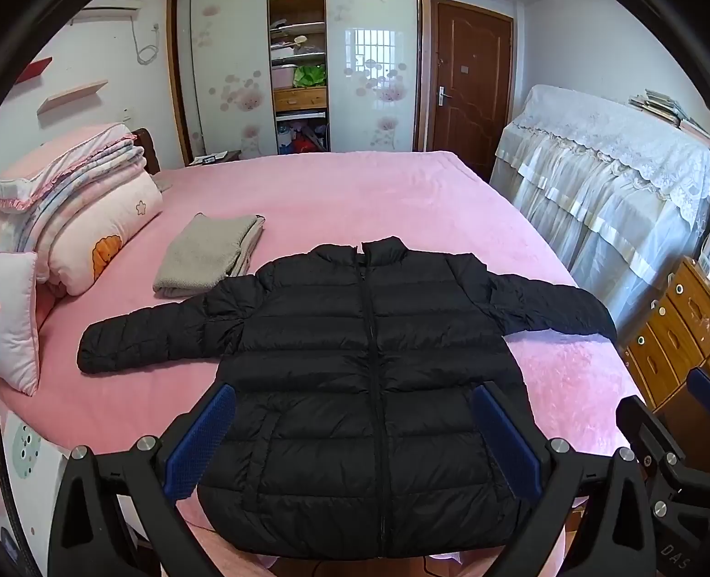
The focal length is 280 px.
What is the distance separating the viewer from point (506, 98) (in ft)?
7.12

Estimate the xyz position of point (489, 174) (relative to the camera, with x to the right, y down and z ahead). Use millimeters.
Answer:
(1552, -1332, 2786)

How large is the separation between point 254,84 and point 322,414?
240.1 centimetres

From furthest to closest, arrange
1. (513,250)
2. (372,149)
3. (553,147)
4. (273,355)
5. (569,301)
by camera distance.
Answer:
1. (372,149)
2. (553,147)
3. (513,250)
4. (569,301)
5. (273,355)

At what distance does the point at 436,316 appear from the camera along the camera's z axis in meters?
0.46

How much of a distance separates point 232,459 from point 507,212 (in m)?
1.04

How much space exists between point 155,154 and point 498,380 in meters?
2.49

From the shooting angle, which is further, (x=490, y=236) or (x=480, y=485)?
(x=490, y=236)

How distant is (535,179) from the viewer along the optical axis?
1272 mm

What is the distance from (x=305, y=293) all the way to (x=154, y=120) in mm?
2235

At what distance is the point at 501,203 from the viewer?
3.053 feet

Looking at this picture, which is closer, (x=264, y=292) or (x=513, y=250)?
(x=264, y=292)

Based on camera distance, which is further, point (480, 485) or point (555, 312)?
point (555, 312)

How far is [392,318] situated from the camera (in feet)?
1.52

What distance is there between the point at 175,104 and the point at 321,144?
1.44 meters

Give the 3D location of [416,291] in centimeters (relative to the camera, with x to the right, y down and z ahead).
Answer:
(11.5, 0.5, 51.2)

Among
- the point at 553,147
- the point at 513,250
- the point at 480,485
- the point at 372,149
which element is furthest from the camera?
the point at 372,149

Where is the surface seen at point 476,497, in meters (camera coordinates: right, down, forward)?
(0.149, 0.248, 0.243)

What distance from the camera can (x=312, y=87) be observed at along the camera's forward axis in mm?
1839

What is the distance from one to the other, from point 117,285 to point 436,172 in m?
1.36

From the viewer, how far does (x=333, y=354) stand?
407mm

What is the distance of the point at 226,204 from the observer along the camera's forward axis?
101.4cm

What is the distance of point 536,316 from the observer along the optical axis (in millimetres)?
451
